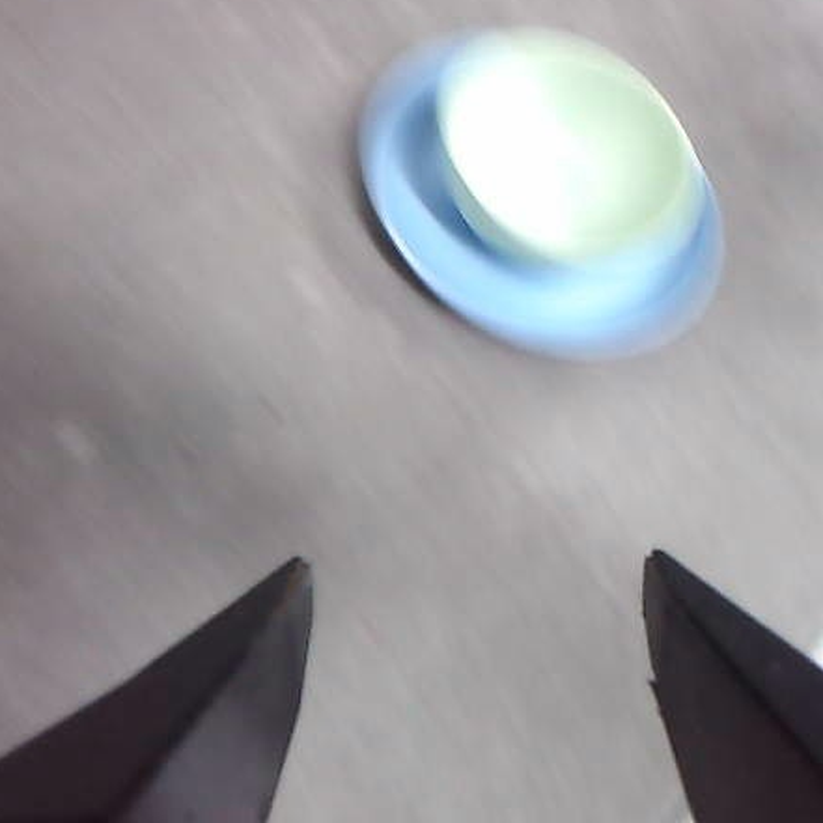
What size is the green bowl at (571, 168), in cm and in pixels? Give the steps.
Real span ≈ 12.6 cm
Edges: (447, 161), (678, 125)
Apparent span = sqrt((678 - 447)^2 + (161 - 125)^2) = 234 px
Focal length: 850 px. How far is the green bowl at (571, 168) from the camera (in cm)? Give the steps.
Depth = focal length * real span / apparent span = 850 * 12.6 / 234 = 45.8 cm
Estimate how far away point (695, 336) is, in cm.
47.7
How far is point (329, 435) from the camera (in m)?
0.389
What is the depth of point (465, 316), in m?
0.438
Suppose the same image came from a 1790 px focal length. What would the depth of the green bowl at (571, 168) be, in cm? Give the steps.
Depth = focal length * real span / apparent span = 1790 * 12.6 / 234 = 96.4 cm
